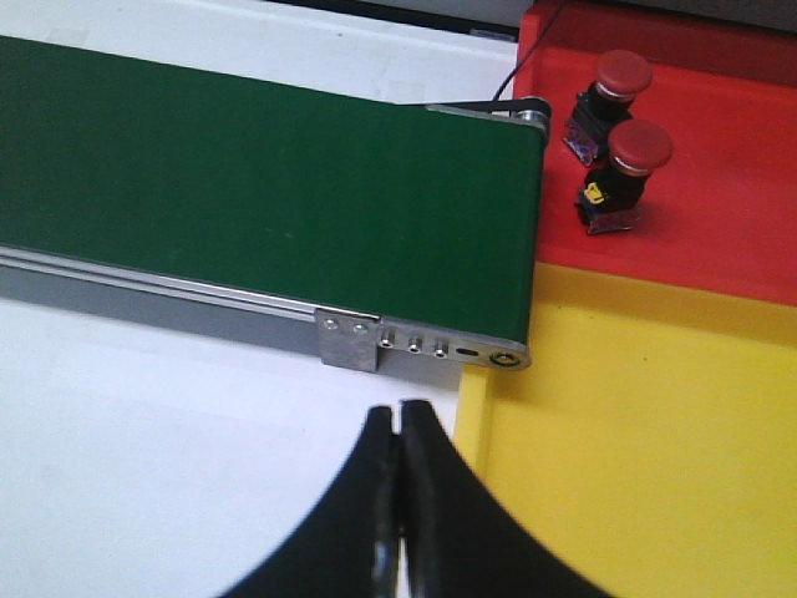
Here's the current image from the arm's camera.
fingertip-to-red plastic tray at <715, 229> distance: 40 cm.
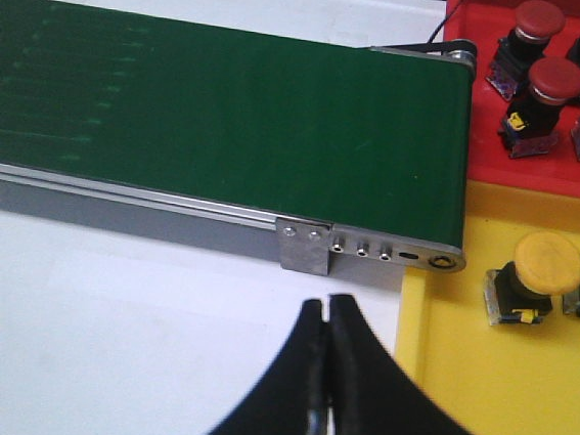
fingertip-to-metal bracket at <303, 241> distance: 20 cm.
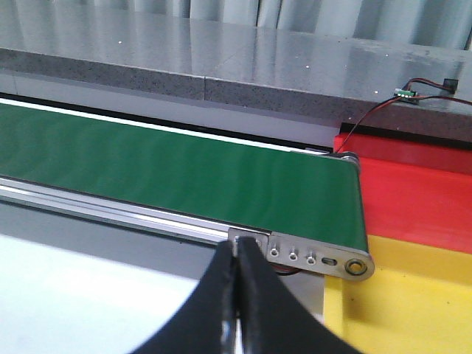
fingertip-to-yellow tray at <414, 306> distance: 27 cm.
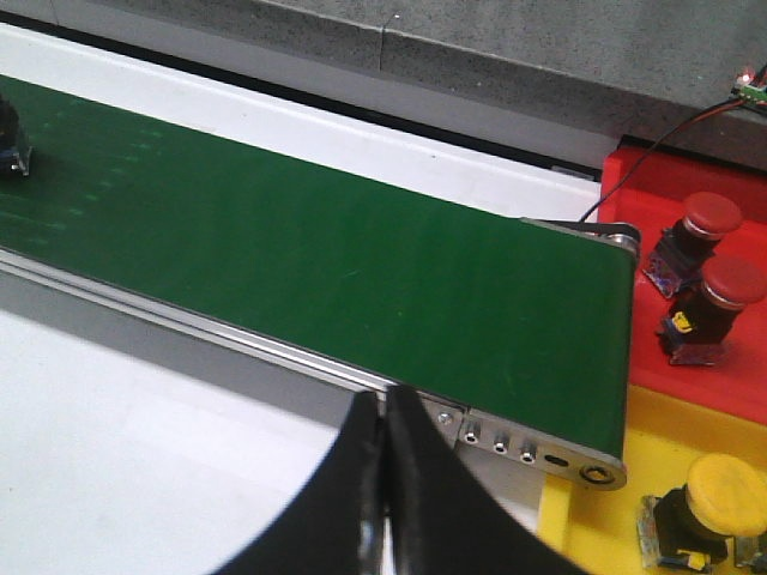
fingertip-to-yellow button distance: 22 cm.
